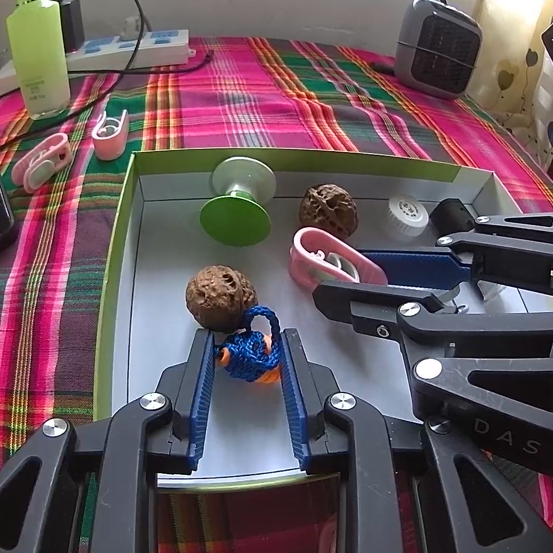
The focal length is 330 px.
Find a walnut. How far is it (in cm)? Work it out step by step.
Position in the image: (220, 292)
Edges: (199, 324), (238, 271)
Apparent size = sqrt((238 - 199)**2 + (324 - 271)**2) = 66 px
Physical size ~ 2.6 cm
Distance = focal length * physical size / apparent size = 330 * 2.6 / 66 = 13.0 cm
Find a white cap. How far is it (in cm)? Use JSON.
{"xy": [405, 213], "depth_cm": 16.6}
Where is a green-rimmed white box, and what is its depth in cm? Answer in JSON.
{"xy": [159, 242], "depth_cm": 16.2}
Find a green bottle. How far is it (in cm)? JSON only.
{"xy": [35, 37], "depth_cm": 17.9}
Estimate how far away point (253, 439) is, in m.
0.11
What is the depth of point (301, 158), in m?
0.17
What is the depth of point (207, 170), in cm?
16.6
